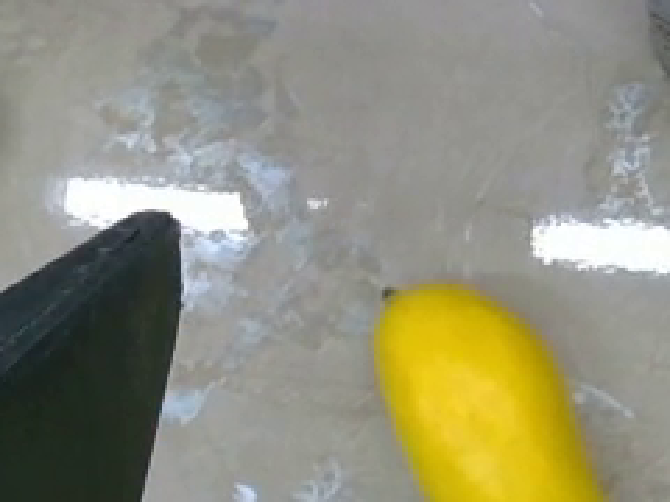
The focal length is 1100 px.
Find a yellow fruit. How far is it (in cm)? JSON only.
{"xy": [470, 383], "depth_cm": 38.8}
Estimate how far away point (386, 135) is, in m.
0.477
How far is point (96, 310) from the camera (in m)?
0.113
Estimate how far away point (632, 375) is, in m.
0.431
